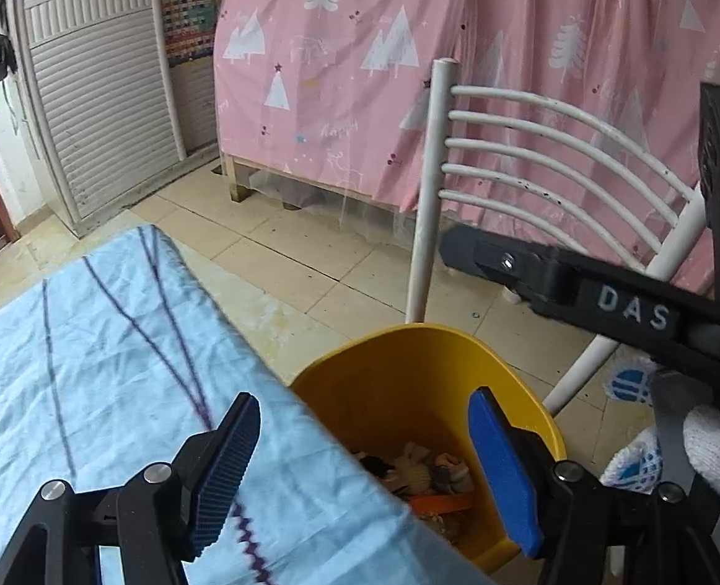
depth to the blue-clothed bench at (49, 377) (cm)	18
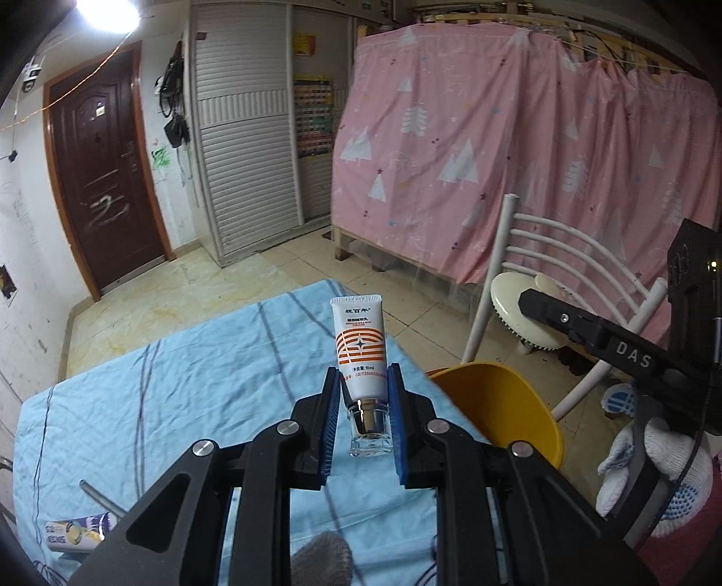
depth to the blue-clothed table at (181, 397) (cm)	22
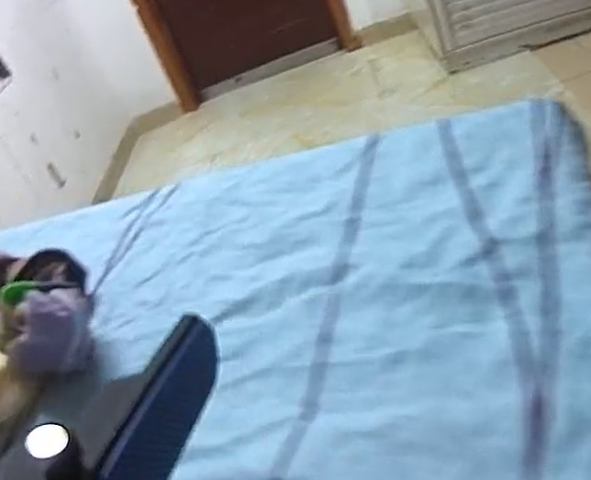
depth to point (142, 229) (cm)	36
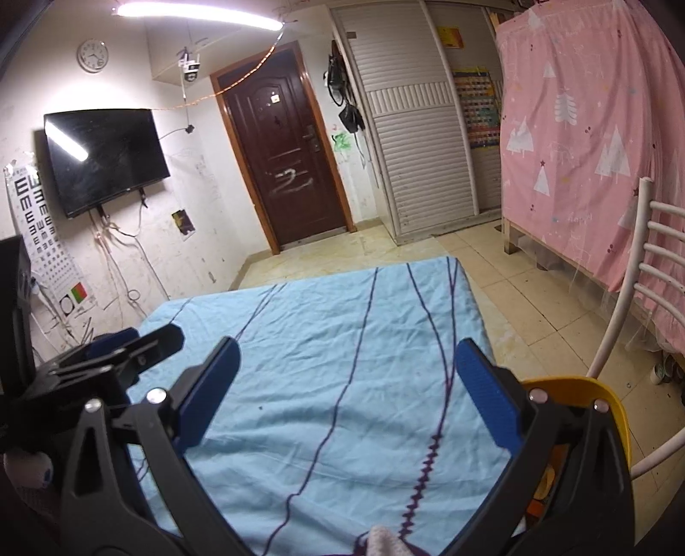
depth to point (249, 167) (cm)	234
